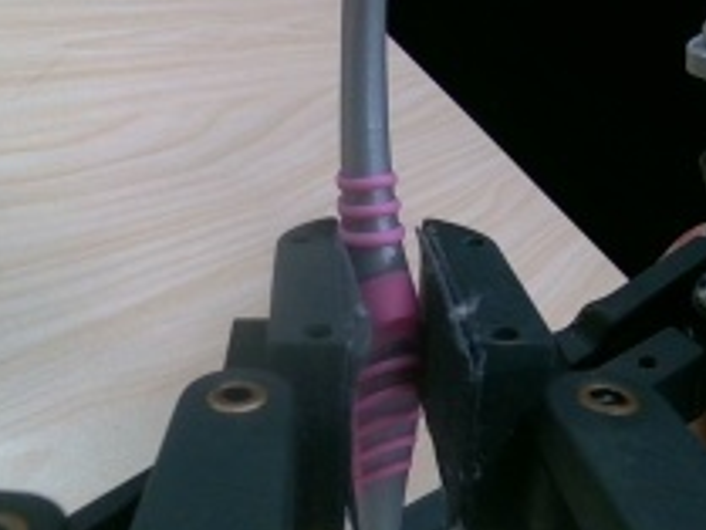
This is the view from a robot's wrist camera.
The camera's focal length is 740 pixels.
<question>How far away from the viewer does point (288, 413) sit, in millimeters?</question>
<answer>70 millimeters from the camera.</answer>
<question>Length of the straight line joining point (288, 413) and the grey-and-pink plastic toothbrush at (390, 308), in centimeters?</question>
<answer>Approximately 3 centimeters.</answer>
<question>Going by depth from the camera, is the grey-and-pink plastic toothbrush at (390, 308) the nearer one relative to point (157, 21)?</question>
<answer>yes</answer>
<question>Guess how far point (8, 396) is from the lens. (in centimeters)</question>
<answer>Around 21 centimeters.</answer>
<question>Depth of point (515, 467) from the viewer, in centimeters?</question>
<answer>It's 8 centimeters away.</answer>
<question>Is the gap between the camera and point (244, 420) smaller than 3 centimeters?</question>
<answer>no</answer>
